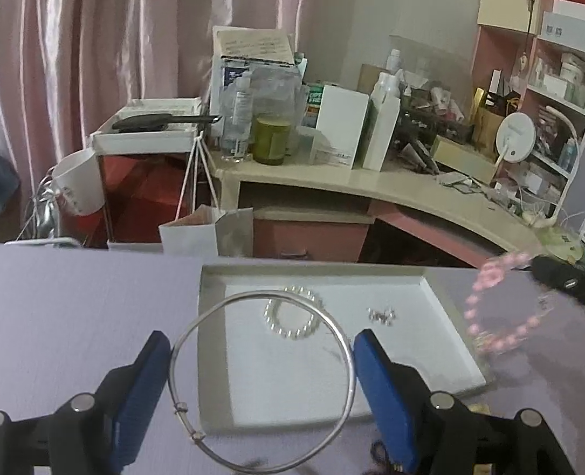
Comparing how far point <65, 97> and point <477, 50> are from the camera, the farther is point <477, 50>.
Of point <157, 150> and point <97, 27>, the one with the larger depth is point <97, 27>.
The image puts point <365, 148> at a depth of 82.0 centimeters.
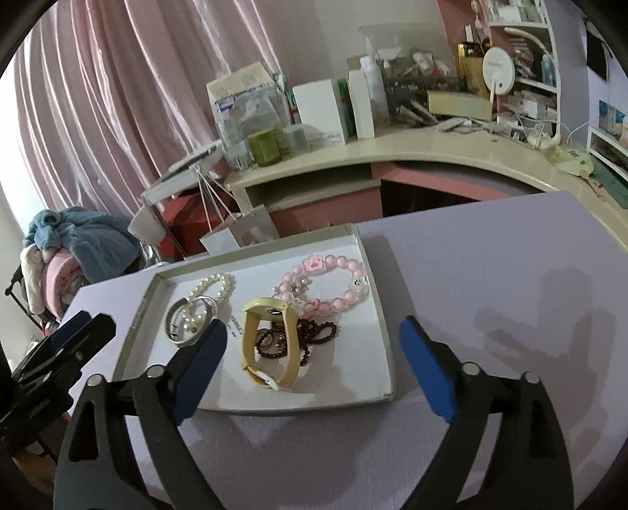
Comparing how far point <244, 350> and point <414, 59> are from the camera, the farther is point <414, 59>.
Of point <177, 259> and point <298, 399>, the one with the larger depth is point <177, 259>.
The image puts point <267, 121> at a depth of 57.9 centimeters.
